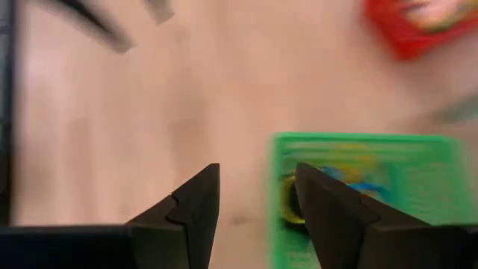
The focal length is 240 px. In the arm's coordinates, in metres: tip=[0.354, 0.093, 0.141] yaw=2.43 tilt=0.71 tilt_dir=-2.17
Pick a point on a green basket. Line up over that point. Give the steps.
Green basket: pixel (423, 180)
Where the gripper would land: (263, 201)
Gap right in the image ~ 0.154 m
Gap up in the image ~ 0.017 m
Image right, in the arm's axes = (cos(yaw), sin(yaw)) = (cos(2.43), sin(2.43)) = (-0.757, 0.653)
Image up, in the arm's axes = (-sin(yaw), cos(yaw)) = (-0.653, -0.757)
Move = gap right * image right + gap up * image up = 0.154 * (-0.757, 0.653) + 0.017 * (-0.653, -0.757) = (-0.128, 0.088) m
New position = tip + move = (0.354, 0.093) + (-0.128, 0.088) = (0.226, 0.181) m
Length of the move = sqrt((-0.128)**2 + 0.088**2) = 0.155 m
Lined up to begin with (within 0.02 m)? 0.155 >= 0.02, so no
